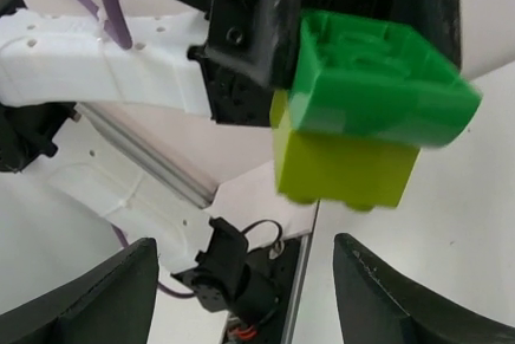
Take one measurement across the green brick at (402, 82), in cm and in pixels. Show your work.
True size ~ 3.6 cm
Opposite edges: (297, 69), (479, 92)
Apparent size = sqrt((479 - 297)**2 + (92 - 69)**2) = 183 px
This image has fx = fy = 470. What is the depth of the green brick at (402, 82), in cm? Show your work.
Distance from the camera = focal length * true size / apparent size = 470 * 3.6 / 183 = 9.2 cm
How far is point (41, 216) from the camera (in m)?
1.164
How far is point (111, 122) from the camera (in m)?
0.816
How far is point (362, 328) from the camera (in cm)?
10.8
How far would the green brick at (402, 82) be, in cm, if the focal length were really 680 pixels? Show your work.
Distance from the camera = focal length * true size / apparent size = 680 * 3.6 / 183 = 13.4 cm
